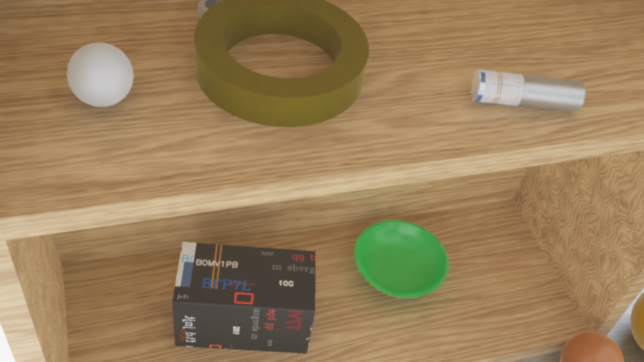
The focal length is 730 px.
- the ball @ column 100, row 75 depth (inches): 16.4
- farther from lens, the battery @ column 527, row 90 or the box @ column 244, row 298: box
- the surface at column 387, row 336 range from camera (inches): 27.5
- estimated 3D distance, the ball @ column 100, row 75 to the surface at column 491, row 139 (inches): 9.5
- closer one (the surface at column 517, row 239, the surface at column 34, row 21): surface at column 34, row 21
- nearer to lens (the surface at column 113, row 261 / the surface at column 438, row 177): surface at column 438, row 177
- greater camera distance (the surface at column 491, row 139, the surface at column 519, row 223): surface at column 519, row 223
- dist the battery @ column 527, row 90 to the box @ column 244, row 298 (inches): 11.6
